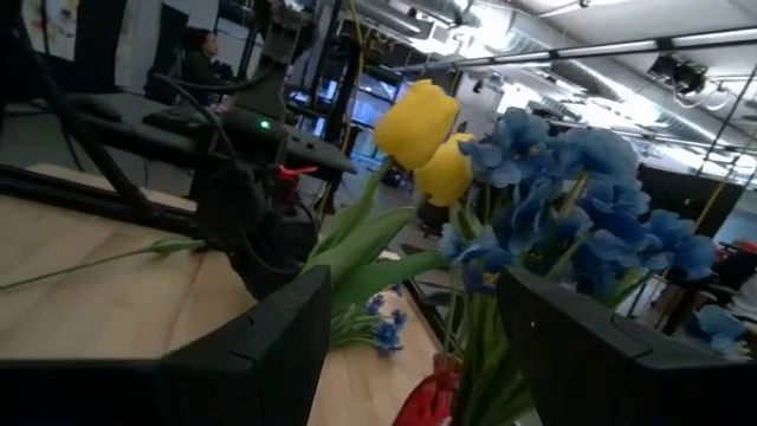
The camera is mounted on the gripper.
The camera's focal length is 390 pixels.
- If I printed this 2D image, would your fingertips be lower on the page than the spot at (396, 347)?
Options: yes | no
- no
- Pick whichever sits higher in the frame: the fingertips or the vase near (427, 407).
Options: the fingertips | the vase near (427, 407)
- the fingertips
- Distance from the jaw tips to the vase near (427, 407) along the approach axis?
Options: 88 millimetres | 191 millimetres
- 191 millimetres
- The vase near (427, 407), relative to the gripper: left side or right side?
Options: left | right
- right
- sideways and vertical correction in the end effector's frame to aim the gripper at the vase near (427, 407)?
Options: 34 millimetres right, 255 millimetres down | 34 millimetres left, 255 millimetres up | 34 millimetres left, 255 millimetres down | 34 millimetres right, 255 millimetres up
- 34 millimetres right, 255 millimetres down
